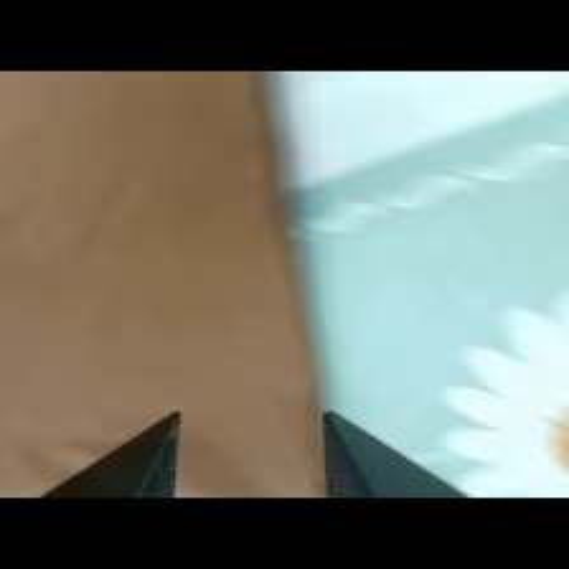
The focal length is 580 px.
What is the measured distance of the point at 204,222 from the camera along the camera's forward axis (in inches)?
11.87

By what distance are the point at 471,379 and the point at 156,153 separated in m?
0.192

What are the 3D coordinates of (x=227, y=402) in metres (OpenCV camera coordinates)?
(-0.011, 0.048, 0.324)

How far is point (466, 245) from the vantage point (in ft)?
0.765

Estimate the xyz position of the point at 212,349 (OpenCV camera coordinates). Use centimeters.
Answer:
(-1.9, 1.8, 32.0)

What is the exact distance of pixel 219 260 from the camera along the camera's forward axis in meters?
0.302

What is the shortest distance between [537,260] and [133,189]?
8.11 inches

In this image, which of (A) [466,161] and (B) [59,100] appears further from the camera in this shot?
(B) [59,100]

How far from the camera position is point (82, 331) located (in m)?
0.375

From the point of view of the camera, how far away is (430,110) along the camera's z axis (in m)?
0.228

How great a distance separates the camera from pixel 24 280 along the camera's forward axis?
394 millimetres

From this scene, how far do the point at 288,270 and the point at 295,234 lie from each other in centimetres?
1.8

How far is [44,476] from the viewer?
42.0 centimetres

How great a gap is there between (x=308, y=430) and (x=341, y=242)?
100mm

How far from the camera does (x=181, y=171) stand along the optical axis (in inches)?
11.84

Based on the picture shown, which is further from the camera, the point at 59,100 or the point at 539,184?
the point at 59,100

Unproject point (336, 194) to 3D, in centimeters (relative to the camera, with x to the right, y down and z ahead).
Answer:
(4.0, -5.4, 25.7)

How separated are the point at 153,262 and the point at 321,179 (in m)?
0.114

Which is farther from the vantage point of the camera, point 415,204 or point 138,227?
point 138,227

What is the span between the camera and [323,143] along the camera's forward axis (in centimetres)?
25.5
